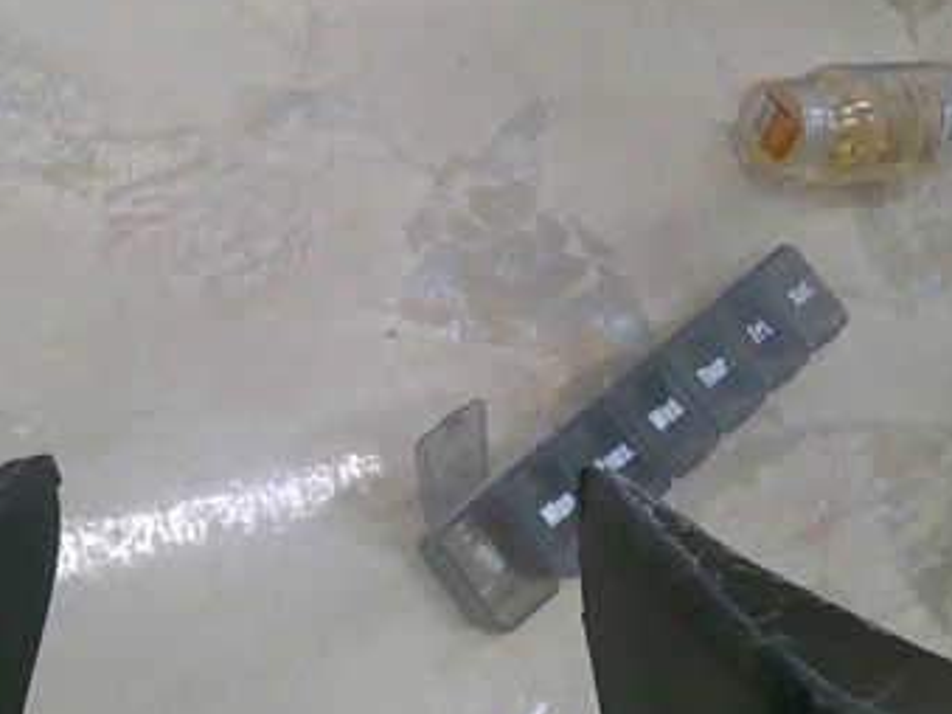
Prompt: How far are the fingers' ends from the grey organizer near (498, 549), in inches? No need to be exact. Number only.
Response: 8

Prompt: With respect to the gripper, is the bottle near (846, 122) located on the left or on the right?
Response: right

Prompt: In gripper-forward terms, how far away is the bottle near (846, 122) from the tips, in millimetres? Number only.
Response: 262

